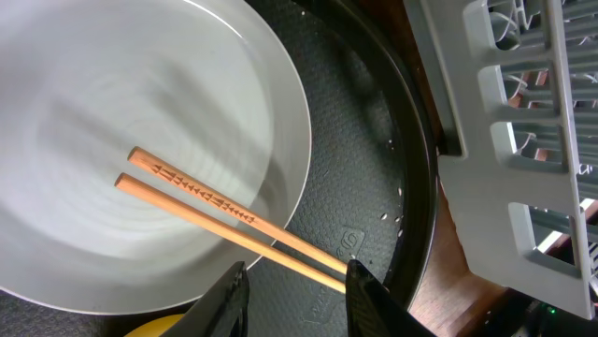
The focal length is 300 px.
Camera-to-spot at (293, 117) range?
1: 349mm 2: 636mm 3: 192mm 4: 1158mm
=> 3
Tell me how far into the scene the spot at (150, 232) sits, measured from the camera.
1: 99mm 2: 184mm
=> 2
Quick one: depth of the spot at (523, 92)?
1: 290mm 2: 477mm
=> 1
How far away from the viewer does the spot at (327, 25) sit?
1: 1071mm 2: 617mm 3: 356mm 4: 205mm
=> 4
Looking at this photo, is the spot at (458, 240) or the spot at (381, 76) farther from where the picture was taken?
1: the spot at (381, 76) 2: the spot at (458, 240)
=> 2
For the log: distance between the spot at (293, 117) and the spot at (486, 290)?
1: 324mm 2: 203mm 3: 128mm 4: 80mm
=> 1
What is the distance between the camera and the spot at (486, 290)?
1: 725mm 2: 1498mm 3: 351mm 4: 170mm
=> 3
